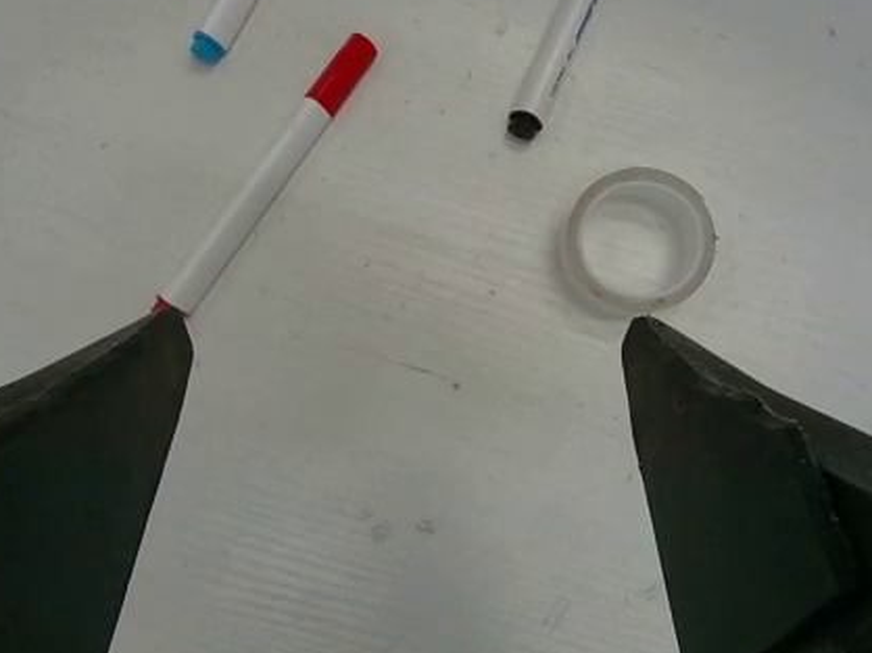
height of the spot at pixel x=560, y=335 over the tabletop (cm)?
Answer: ~0.0 cm
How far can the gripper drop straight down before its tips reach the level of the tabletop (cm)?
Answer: ~13.7 cm
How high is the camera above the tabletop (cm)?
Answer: ~28.7 cm
